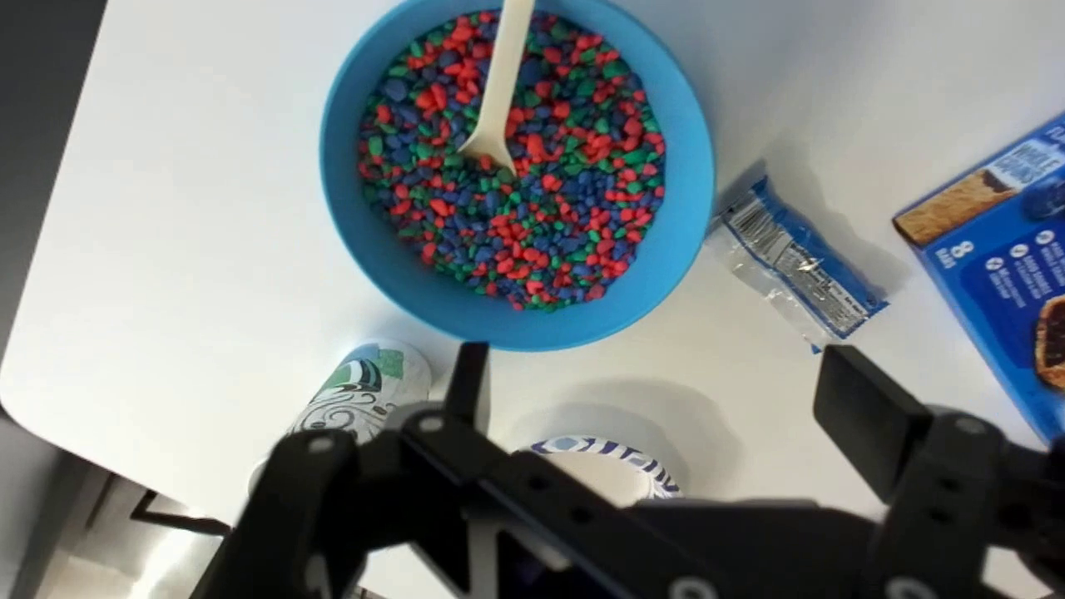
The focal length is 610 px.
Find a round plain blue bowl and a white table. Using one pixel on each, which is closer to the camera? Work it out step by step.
Round plain blue bowl: at (688, 183), depth ≈ 27.9 cm
White table: at (217, 217), depth ≈ 37.0 cm
Depths: 27.9 < 37.0
Closer to the camera: round plain blue bowl
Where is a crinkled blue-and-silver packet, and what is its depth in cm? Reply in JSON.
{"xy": [799, 259], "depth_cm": 32.8}
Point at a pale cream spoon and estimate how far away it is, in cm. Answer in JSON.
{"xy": [504, 80], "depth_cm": 25.1}
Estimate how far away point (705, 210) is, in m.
0.27
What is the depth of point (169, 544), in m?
1.91
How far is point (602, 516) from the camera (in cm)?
8.4
